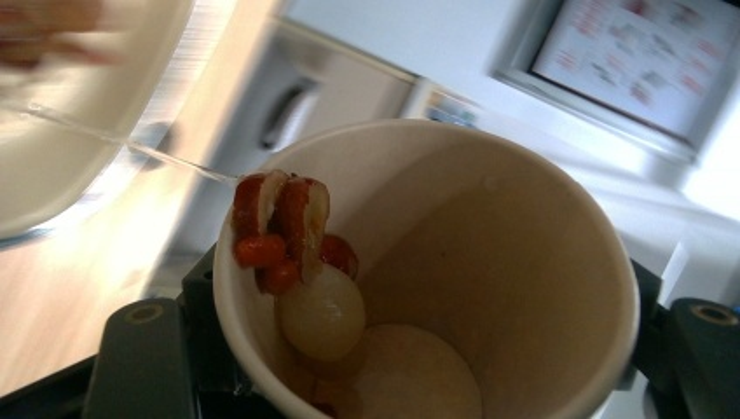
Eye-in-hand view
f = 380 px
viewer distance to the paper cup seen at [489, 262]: 11.3 centimetres
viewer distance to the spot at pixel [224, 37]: 36.6 centimetres
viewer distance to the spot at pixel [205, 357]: 7.3 centimetres
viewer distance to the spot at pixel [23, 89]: 12.0 centimetres
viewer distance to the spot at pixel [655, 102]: 132.0 centimetres
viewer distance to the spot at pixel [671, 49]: 130.3 centimetres
